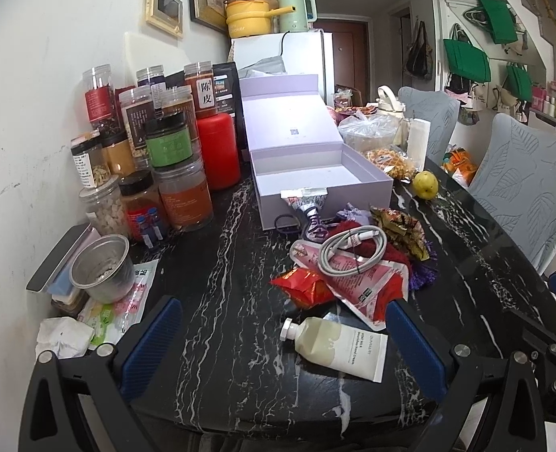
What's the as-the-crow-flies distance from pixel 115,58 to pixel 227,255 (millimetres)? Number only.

495

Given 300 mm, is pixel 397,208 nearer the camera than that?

no

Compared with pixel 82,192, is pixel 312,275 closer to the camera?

yes

